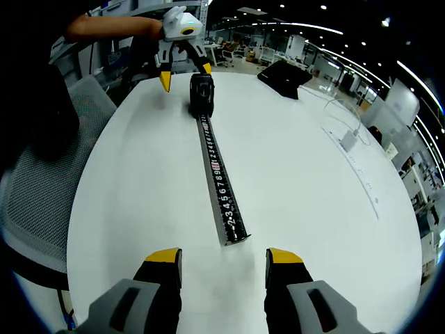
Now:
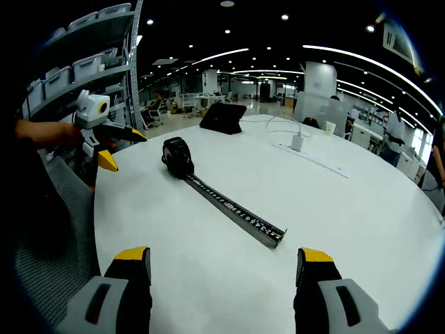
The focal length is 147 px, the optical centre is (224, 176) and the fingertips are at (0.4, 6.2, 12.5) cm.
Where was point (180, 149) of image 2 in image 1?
[201, 87]
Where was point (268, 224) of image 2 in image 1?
[237, 212]
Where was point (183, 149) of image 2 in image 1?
[205, 87]
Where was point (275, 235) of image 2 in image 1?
[235, 232]
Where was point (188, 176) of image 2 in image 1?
[202, 117]
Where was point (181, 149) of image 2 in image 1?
[201, 87]
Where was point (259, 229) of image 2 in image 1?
[223, 213]
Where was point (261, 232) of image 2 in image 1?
[221, 219]
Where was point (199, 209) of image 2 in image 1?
[188, 158]
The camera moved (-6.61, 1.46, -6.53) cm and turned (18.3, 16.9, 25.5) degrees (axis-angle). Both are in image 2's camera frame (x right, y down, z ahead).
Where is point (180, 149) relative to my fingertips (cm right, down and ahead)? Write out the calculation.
Same point in image 1: (201, 87)
Lens distortion: too large to triangulate
Estimated depth ≈ 30.8 cm
Right of the camera ≈ -9.5 cm
Down from the camera ≈ -5.9 cm
From the fingertips = (right, down, depth) − fingertips = (-9.5, -5.9, 30.8) − (0.4, 6.2, 12.5) = (-9.9, -12.1, 18.3) cm
If I closed now, would that point be between the fingertips? no
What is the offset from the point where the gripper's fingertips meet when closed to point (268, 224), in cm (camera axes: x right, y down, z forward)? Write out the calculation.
Same point in image 1: (237, 212)
Lens distortion: small
Without the rotation = (237, 212) rotated by (-18.3, -16.9, -25.5) degrees = (221, 266)
Shift in x = 221 − 268 = -47 px
Pixels from centre = 221 − 224 = -3 px
Depth = (focal length × move right − pixels from centre × move ahead) / shift = (147 × (-6.61) − (-3) × (-6.53)) / (-47) = (-971.67 − 19.59) / (-47) = -991.26 / (-47) = 21.1 cm
Right of the camera ≈ 6.7 cm
Down from the camera ≈ 7.3 cm
From the fingertips = (right, down, depth) − fingertips = (6.7, 7.3, 21.1) − (0.4, 6.2, 12.5) = (6.3, 1.1, 8.6) cm
If I closed now, would that point be between the fingertips? no
